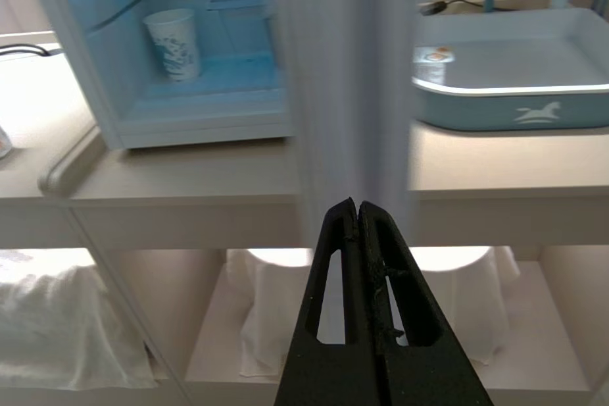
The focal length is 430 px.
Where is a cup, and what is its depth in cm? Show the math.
Position in the image: (170, 24)
Opposite edges: (155, 48), (196, 42)
Apparent size = sqrt((196 - 155)^2 + (48 - 42)^2) = 41 px
Real size ≈ 6.1 cm
Depth = focal length * real size / apparent size = 430 * 6.1 / 41 = 64.0 cm
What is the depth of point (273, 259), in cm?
79.6
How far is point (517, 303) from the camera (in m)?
0.973
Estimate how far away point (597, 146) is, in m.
0.545
